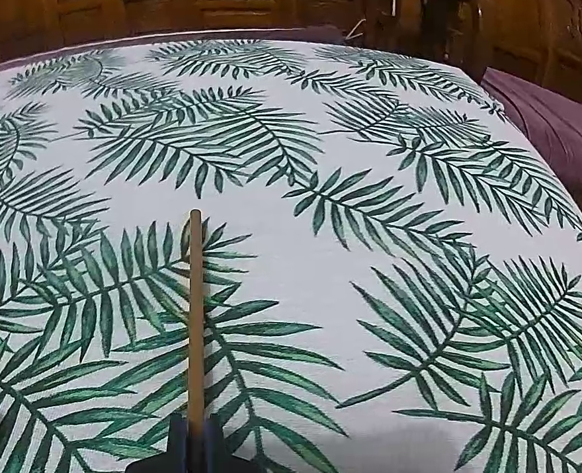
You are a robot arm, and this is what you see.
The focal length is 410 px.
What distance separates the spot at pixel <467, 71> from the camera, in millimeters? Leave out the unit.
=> 614
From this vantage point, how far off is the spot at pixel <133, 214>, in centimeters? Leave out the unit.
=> 21.4
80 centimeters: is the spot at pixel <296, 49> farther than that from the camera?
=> no
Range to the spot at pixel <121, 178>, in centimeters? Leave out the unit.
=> 24.0
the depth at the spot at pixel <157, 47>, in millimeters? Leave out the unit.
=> 501
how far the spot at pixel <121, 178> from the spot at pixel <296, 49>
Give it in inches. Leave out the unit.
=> 13.5
